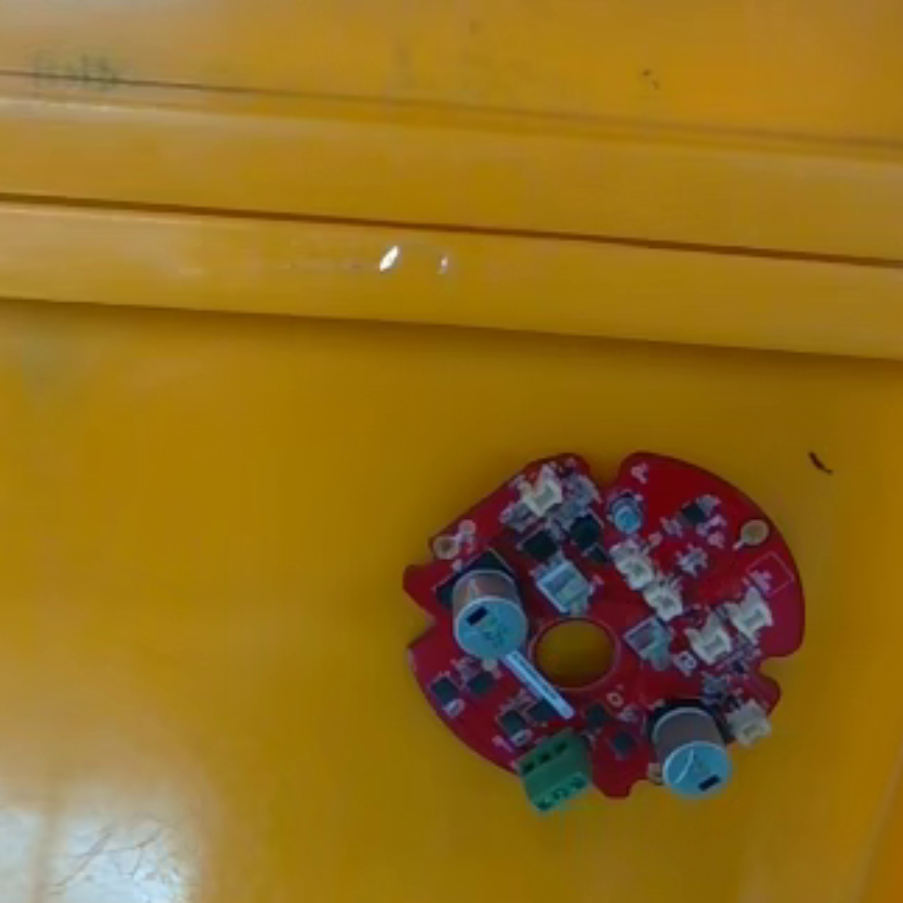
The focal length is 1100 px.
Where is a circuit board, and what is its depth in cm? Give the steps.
Pixel: (683, 582)
Edges: (424, 691), (787, 545)
Span in pixels = √((787 − 424)² + (691 − 545)²) = 391 px
Physical span ≈ 9.1 cm
Depth = focal length × physical span ÷ span in pixels = 1100 × 9.1 ÷ 391 = 25.6 cm
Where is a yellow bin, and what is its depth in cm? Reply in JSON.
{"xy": [90, 211], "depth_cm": 17.2}
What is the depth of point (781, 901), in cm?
30.3
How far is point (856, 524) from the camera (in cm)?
26.5
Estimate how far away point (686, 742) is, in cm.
25.6
